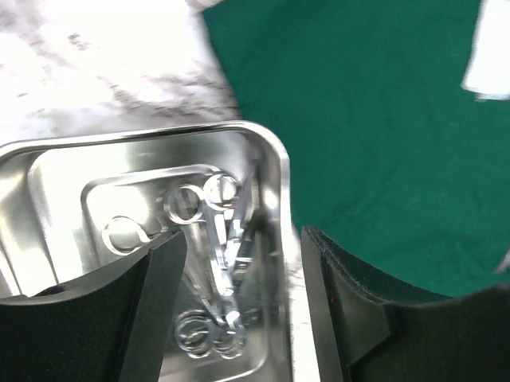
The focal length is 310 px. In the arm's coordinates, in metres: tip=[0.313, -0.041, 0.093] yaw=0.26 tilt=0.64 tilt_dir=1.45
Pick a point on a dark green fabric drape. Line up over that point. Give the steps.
Dark green fabric drape: pixel (401, 158)
Spot straight below the gripper: (216, 191)
Error right in the image ≈ 0.152 m
Error up in the image ≈ 0.016 m
Image right, in the arm's axes = (cos(yaw), sin(yaw)) = (cos(0.26), sin(0.26)) = (0.966, 0.257)
Image up, in the arm's axes = (-sin(yaw), cos(yaw)) = (-0.257, 0.966)
Move = error right * image right + error up * image up = 0.152 * (0.966, 0.257) + 0.016 * (-0.257, 0.966) = (0.143, 0.055) m
New position = tip + move = (0.313, -0.041) + (0.143, 0.055) = (0.456, 0.014) m
Distance to move = sqrt(0.143^2 + 0.055^2) = 0.153 m
Lined up already (within 0.02 m)? 0.153 >= 0.02, so no
